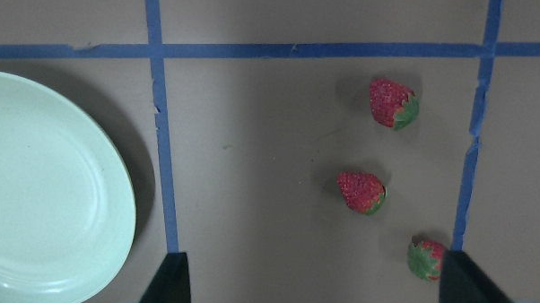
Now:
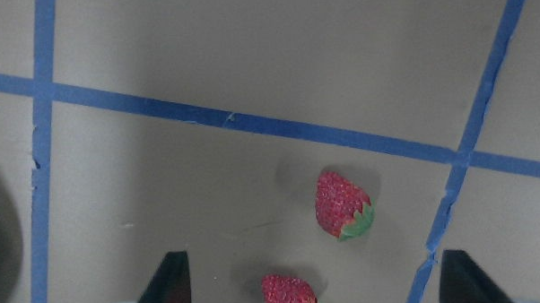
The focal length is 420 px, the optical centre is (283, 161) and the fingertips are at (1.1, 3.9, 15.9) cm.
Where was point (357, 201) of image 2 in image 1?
[403, 93]
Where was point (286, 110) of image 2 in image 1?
[336, 35]
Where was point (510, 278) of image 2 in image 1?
out of view
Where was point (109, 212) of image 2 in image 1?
[213, 140]
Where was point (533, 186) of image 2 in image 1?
out of view
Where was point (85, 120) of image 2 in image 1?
[188, 69]
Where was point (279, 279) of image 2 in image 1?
[350, 174]
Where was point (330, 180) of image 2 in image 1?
[379, 83]
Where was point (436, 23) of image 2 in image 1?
out of view
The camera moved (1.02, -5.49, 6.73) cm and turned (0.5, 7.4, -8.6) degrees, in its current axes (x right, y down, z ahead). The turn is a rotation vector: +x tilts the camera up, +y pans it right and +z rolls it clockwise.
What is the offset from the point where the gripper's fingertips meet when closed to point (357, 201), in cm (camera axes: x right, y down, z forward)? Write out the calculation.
Same point in image 1: (403, 93)
Lens distortion: small
Corrected for the turn = (403, 93) rotated by (-0.5, -7.4, 8.6) degrees = (354, 113)
Parallax in y = 113 - 201 = -88 px
Pixels from centre = 113 - 161 = -48 px
Depth = (focal length * move down - pixels from centre * move ahead) / parallax = (420 * (-5.49) - (-48) * 6.73) / (-88) = (-2305.8 - (-323.04)) / (-88) = -1982.76 / (-88) = 22.5 cm
Right of the camera = (x - centre x) * depth / focal length = (357 - 283) * 22.5 / 420 = 4.0 cm
Down from the camera = (y - centre y) * depth / focal length = (201 - 161) * 22.5 / 420 = 2.1 cm
Offset = (right, down, depth) - fingertips = (4.0, 2.1, 22.5) - (1.1, 3.9, 15.9) = (2.9, -1.8, 6.6) cm
Between the fingers? no
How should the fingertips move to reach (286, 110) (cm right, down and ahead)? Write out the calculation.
Same point in image 1: (336, 35)
Lens distortion: small
Corrected for the turn = (336, 35) rotated by (-0.5, -7.4, 8.6) degrees = (299, 45)
Parallax in y = 45 - 110 = -65 px
Pixels from centre = 45 - 161 = -116 px
Depth = (focal length * move down - pixels from centre * move ahead) / parallax = (420 * (-5.49) - (-116) * 6.73) / (-65) = (-2305.8 - (-780.68)) / (-65) = -1525.12 / (-65) = 23.5 cm
Right of the camera = (x - centre x) * depth / focal length = (286 - 283) * 23.5 / 420 = 0.2 cm
Down from the camera = (y - centre y) * depth / focal length = (110 - 161) * 23.5 / 420 = -2.9 cm
Offset = (right, down, depth) - fingertips = (0.2, -2.9, 23.5) - (1.1, 3.9, 15.9) = (-0.9, -6.8, 7.6) cm
Between the fingers? no
